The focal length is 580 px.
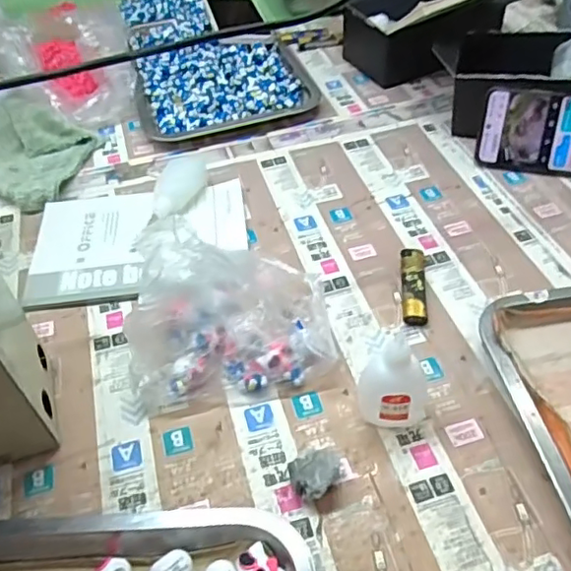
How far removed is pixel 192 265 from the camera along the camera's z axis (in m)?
0.405

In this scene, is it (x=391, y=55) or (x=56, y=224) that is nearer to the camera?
(x=56, y=224)

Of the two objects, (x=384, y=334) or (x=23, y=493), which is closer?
(x=23, y=493)

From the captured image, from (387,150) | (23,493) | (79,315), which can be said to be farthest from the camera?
(387,150)

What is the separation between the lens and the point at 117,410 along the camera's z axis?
42.3 cm

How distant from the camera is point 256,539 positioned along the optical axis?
1.119ft

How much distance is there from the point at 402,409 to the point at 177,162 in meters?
0.338

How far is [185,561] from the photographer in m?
0.329

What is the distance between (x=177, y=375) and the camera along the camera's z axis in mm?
414

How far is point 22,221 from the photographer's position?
1.894ft

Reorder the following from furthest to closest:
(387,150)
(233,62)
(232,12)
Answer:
(232,12) → (233,62) → (387,150)

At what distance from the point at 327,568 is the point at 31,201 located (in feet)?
1.456

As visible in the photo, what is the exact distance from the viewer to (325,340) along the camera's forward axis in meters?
0.417

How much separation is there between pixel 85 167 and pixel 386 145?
1.081 ft

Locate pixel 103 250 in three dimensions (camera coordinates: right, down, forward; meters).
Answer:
(-0.167, -0.032, 0.529)

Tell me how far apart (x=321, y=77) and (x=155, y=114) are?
0.220m

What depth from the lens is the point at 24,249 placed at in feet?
1.801

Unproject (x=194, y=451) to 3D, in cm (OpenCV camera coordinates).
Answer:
(-6.3, 11.5, 39.8)

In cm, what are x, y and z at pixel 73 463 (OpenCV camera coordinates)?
(-14.6, 12.2, 39.6)

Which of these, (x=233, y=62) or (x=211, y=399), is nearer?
(x=211, y=399)

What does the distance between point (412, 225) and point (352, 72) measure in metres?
0.293

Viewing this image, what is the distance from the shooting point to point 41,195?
0.577 m

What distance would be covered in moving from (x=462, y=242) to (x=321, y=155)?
18.8cm
